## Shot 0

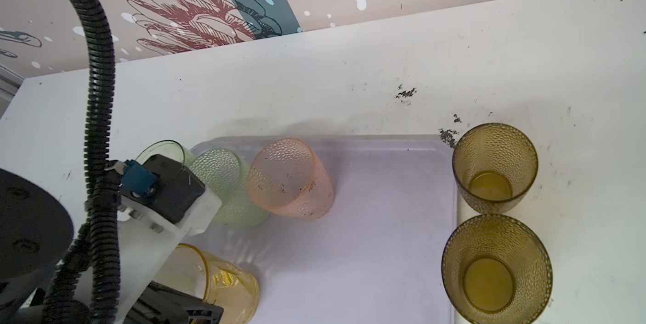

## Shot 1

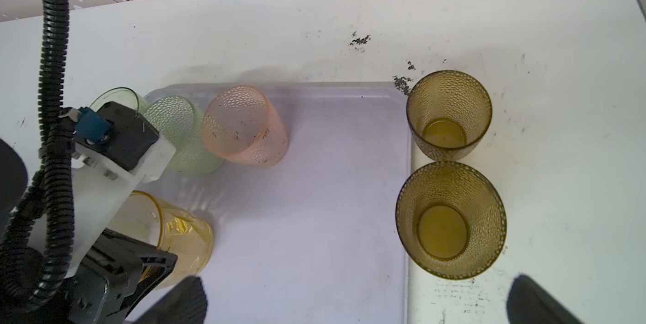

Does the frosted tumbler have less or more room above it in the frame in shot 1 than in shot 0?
less

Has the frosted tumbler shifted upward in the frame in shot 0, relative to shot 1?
no

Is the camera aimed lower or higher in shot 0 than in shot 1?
higher

